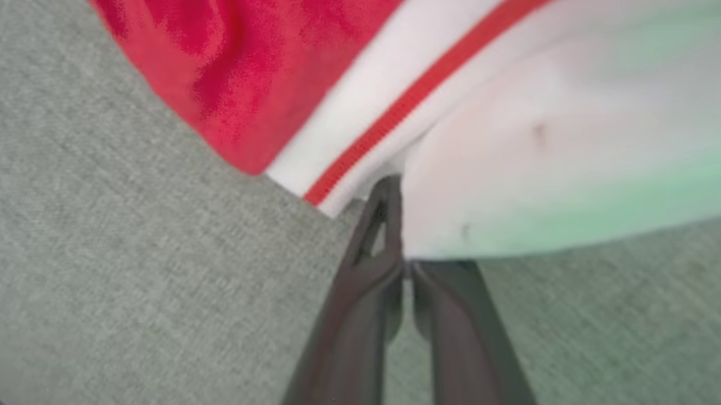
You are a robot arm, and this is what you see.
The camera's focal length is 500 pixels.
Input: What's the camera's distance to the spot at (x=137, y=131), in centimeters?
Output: 9.8
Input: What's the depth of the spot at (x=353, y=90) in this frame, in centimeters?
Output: 8.8
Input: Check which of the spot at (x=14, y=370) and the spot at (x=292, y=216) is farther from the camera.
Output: spot at (x=14, y=370)
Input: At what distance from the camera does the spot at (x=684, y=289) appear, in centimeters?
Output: 8.8
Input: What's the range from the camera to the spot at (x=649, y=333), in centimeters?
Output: 9.3
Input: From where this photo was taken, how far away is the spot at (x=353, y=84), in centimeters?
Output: 8.7
